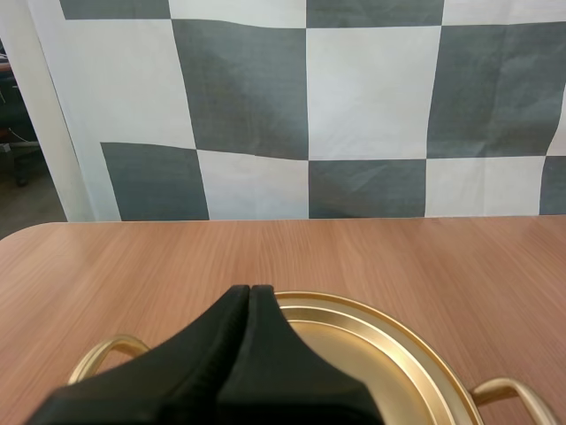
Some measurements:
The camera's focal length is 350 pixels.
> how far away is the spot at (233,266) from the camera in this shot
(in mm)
378
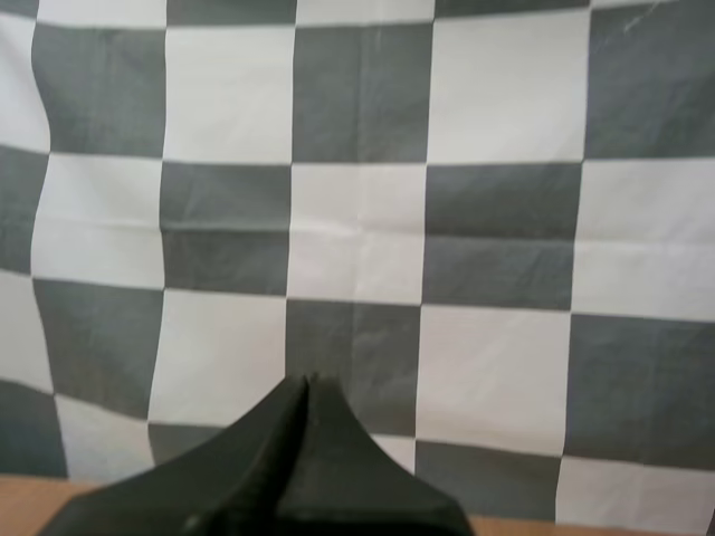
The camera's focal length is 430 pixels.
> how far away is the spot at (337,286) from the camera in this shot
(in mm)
506
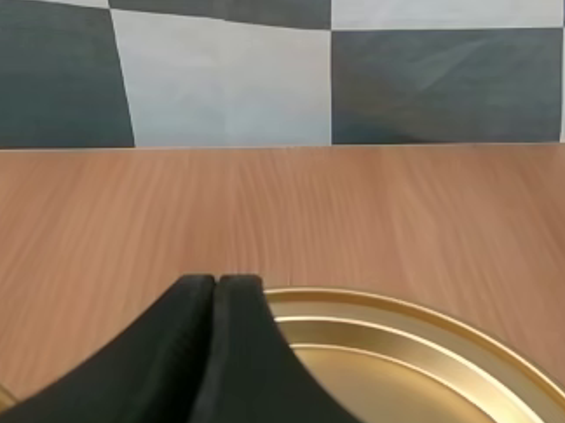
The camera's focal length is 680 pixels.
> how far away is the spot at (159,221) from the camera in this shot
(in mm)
397
